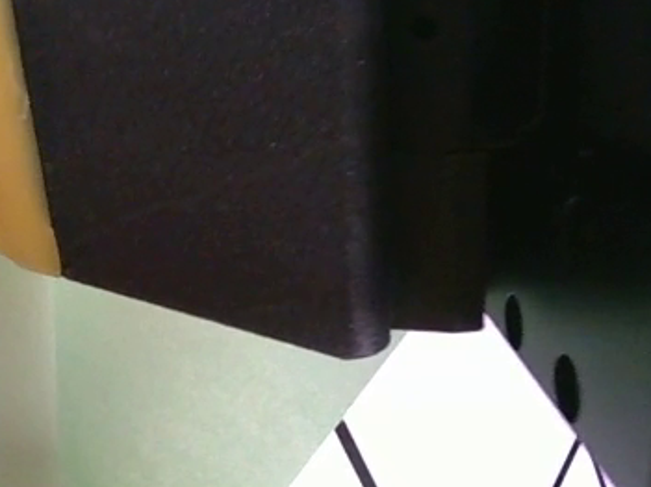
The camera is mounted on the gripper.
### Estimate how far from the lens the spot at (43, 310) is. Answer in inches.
4.3 in

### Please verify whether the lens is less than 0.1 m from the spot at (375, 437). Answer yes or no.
no

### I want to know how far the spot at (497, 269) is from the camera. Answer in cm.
8.5 cm

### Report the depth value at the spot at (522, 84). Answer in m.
0.072 m

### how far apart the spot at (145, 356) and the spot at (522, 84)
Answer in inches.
3.1 in

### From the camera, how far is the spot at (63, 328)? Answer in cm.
11.2 cm

